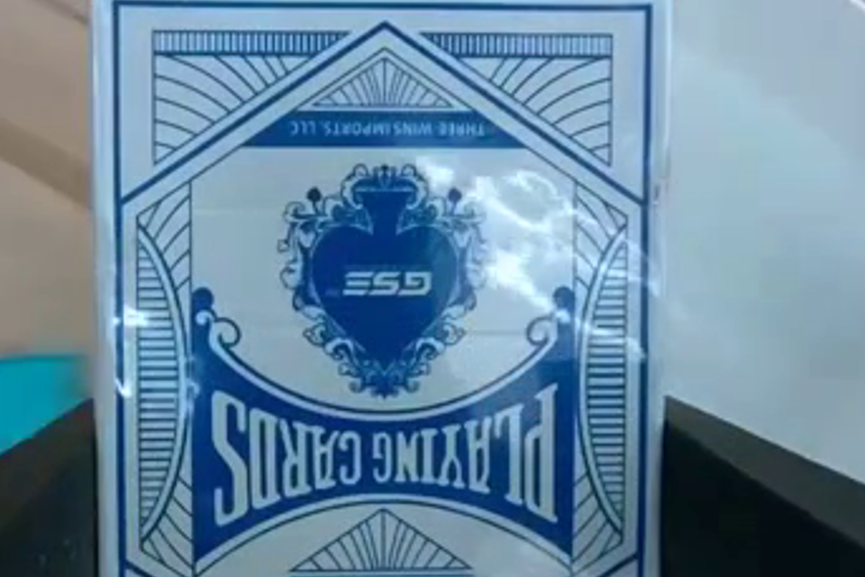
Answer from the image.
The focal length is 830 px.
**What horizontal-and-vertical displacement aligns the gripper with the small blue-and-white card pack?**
That's 0.1 inches left and 0.8 inches up.

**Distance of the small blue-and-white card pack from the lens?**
About 3.6 inches.

